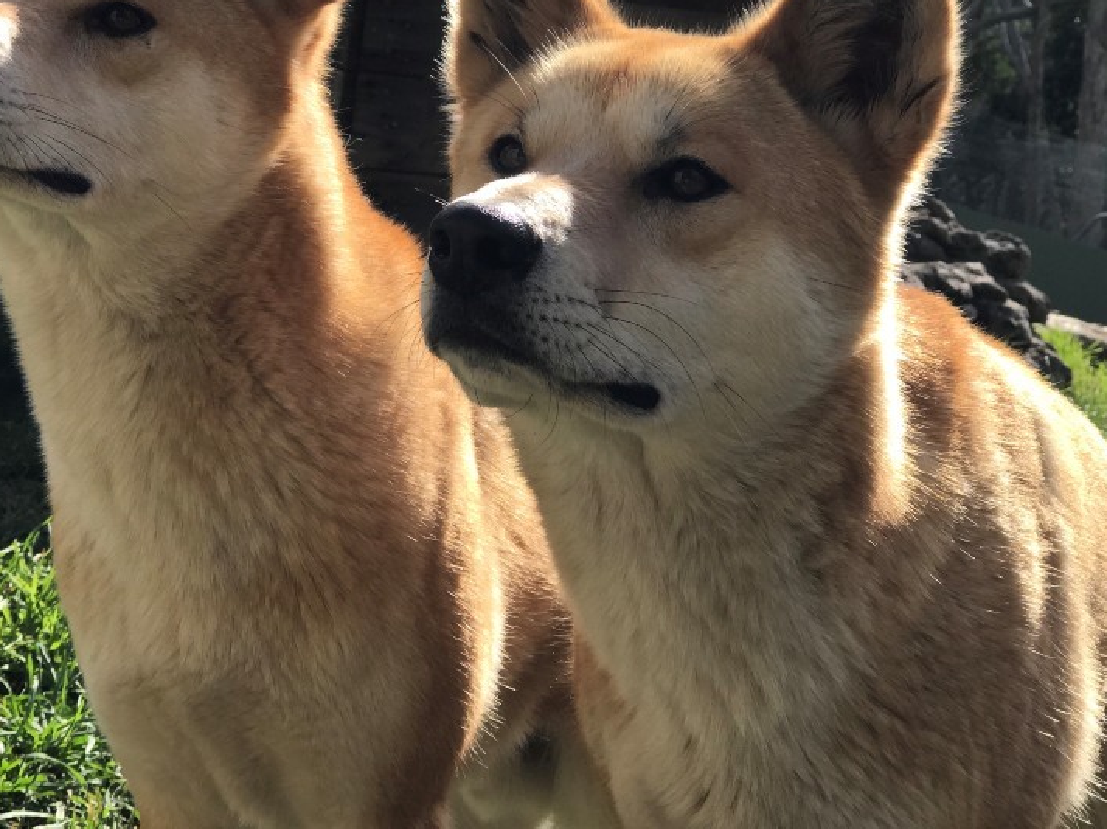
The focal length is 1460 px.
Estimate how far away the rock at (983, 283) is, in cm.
819.5
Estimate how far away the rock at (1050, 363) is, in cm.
807.0
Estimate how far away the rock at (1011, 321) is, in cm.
799.6
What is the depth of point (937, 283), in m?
7.969
